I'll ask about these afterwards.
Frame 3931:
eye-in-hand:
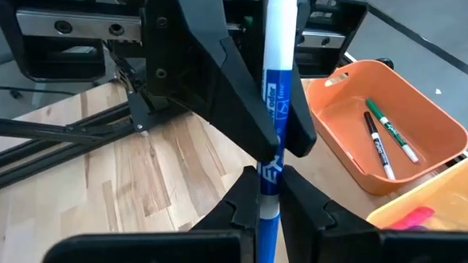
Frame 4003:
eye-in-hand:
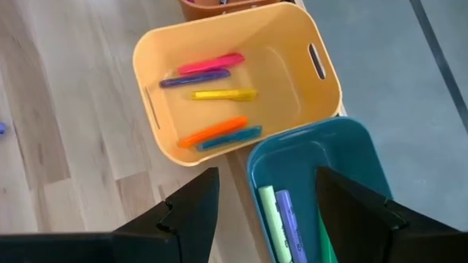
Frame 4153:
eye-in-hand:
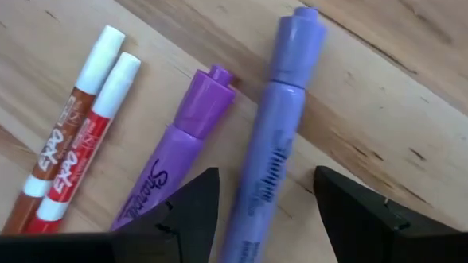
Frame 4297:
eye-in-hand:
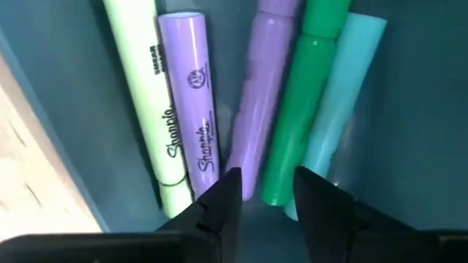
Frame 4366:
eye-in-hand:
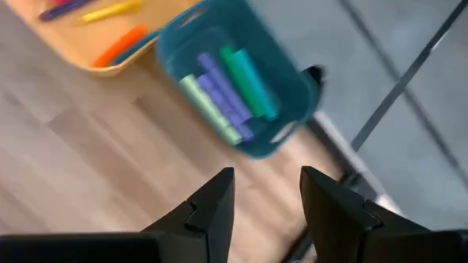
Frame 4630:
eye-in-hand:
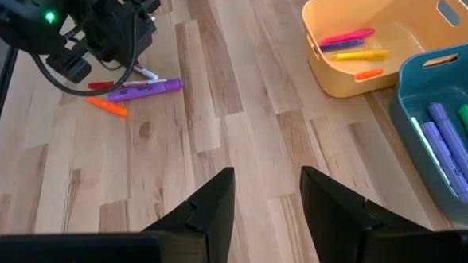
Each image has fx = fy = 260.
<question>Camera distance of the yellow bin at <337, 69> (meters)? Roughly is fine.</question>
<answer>0.31 m, roughly.</answer>
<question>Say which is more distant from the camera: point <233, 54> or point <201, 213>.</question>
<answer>Point <233, 54>, by depth.</answer>
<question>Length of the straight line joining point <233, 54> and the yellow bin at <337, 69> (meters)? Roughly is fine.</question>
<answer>Estimated: 0.20 m.</answer>
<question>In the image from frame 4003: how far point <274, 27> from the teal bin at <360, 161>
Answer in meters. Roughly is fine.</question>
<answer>I get 0.19 m.</answer>
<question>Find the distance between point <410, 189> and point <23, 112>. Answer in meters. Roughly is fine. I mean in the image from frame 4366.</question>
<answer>Straight line: 2.15 m.</answer>
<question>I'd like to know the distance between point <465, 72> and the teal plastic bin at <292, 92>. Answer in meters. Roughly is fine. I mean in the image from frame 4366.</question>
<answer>The distance is about 2.59 m.</answer>
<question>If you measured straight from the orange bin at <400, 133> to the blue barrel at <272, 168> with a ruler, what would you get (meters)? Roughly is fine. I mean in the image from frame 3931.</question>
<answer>Roughly 0.41 m in a straight line.</answer>
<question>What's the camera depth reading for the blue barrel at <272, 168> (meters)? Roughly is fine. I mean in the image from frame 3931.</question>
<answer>Roughly 0.09 m.</answer>
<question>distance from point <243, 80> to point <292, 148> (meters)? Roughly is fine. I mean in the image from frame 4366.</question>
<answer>Around 0.15 m.</answer>
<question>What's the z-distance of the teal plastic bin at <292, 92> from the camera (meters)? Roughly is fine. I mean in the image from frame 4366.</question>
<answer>Looks like 0.39 m.</answer>
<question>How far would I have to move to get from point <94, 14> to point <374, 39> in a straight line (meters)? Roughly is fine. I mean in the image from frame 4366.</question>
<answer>About 1.86 m.</answer>
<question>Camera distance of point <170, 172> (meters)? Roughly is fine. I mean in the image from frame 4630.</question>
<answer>0.36 m or so.</answer>
